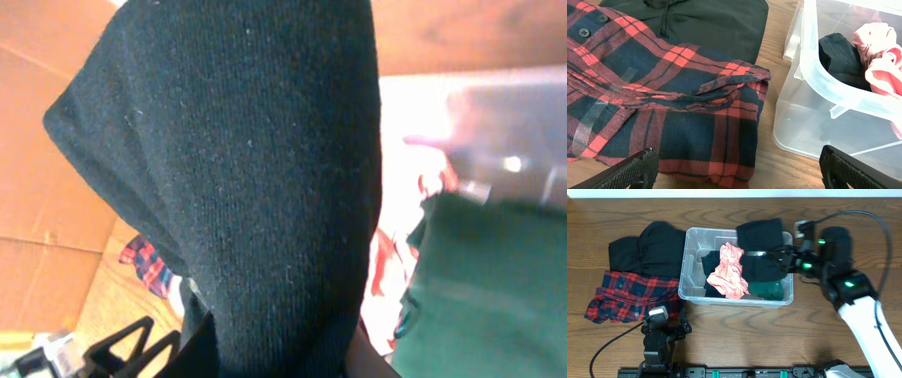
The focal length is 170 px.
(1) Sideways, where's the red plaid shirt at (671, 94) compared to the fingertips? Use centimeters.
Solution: Maybe 6.9 cm left.
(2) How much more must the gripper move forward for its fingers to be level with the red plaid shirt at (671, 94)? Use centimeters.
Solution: Around 9.6 cm forward.
